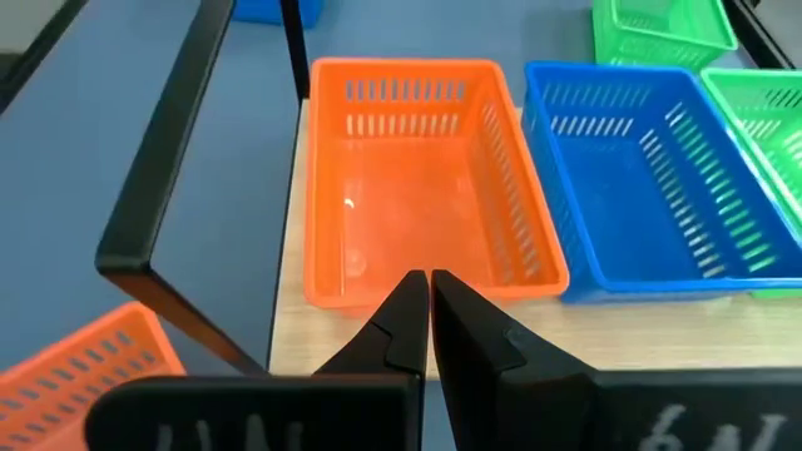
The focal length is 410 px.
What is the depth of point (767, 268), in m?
0.21
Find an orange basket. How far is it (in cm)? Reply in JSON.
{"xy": [427, 201], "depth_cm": 26.1}
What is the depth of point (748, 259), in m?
0.22
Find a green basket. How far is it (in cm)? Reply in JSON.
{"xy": [756, 94], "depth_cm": 27.8}
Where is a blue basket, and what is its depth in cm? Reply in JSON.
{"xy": [672, 226], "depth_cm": 26.1}
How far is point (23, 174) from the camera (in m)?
0.30
